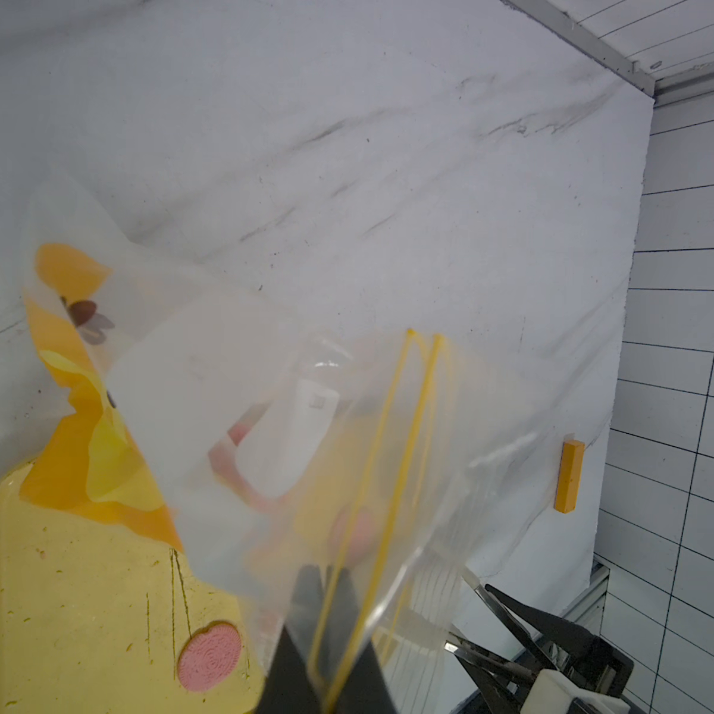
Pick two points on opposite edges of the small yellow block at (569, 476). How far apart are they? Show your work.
Actual size ~ 9.4 cm
Edge pixels: (564, 512), (575, 440)
Size in pixels = sqrt((575 - 564)**2 + (512 - 440)**2) = 73 px
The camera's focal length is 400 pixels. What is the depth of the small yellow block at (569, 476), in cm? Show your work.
Distance from the camera = focal length * actual size / size in pixels = 400 * 9.4 / 73 = 51.5 cm
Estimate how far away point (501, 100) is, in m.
0.37
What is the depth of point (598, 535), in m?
0.70
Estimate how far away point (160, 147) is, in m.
0.22
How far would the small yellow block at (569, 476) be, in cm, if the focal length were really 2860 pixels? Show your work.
Distance from the camera = focal length * actual size / size in pixels = 2860 * 9.4 / 73 = 368.3 cm
